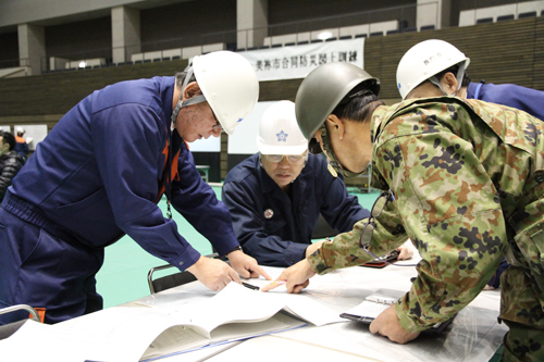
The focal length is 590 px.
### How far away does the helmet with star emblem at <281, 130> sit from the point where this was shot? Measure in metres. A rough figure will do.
2.1

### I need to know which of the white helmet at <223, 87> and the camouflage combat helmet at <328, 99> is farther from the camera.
white helmet

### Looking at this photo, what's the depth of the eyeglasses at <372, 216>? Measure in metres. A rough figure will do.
1.4

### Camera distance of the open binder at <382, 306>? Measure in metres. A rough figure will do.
1.4

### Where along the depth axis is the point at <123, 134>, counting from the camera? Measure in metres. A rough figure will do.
1.5

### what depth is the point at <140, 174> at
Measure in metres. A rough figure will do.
1.5

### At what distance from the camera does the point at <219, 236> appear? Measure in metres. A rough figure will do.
1.9

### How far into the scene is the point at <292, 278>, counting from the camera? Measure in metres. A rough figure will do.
1.6

